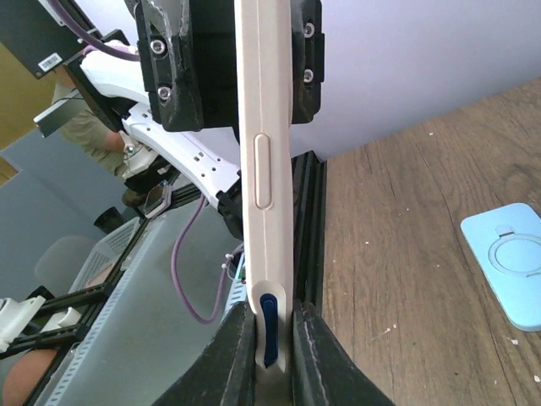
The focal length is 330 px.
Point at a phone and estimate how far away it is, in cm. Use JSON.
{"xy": [268, 325], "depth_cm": 8.2}
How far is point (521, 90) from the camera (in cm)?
55.6
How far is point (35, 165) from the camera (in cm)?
292.2
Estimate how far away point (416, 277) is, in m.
0.402
